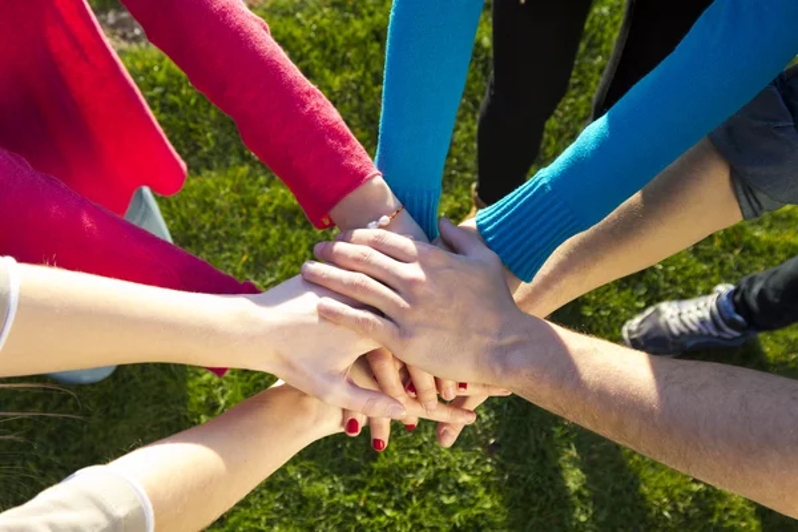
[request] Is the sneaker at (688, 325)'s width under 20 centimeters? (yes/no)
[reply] Yes.
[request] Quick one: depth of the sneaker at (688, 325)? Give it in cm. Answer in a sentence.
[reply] The depth is 185 centimeters.
